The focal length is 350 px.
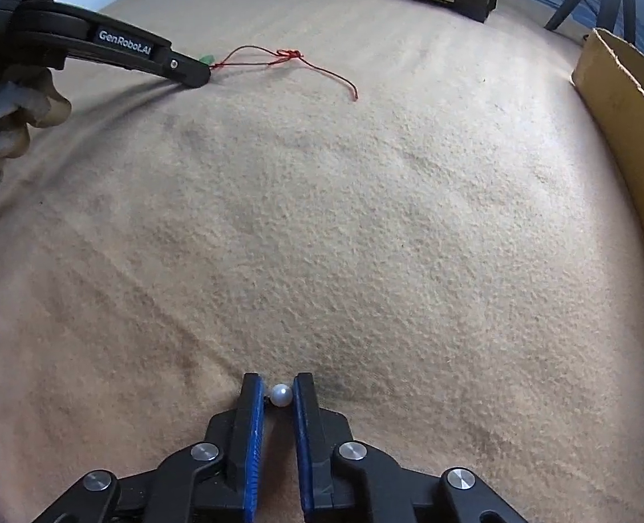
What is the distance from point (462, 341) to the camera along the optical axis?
0.125m

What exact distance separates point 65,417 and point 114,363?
0.037 meters

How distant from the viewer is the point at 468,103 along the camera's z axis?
191mm

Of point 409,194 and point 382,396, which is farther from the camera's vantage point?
point 409,194

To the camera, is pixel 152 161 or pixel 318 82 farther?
pixel 318 82

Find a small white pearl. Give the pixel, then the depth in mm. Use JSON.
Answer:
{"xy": [282, 396], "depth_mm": 114}

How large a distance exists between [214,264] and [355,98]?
0.126 m

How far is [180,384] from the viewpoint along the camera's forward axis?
0.119 metres

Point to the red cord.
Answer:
(284, 55)

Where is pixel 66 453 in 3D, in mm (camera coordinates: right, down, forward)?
(-107, 81, 103)

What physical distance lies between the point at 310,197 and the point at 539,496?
0.161m

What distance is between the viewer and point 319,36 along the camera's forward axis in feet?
0.758

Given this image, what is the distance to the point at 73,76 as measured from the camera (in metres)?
0.239

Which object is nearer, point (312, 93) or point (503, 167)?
point (503, 167)

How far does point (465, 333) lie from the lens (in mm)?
126

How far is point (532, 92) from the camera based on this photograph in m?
0.205

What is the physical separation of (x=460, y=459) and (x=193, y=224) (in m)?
0.148

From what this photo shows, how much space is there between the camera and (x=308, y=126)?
0.178 metres

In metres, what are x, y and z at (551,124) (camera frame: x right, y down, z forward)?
(0.157, -0.095, 0.187)
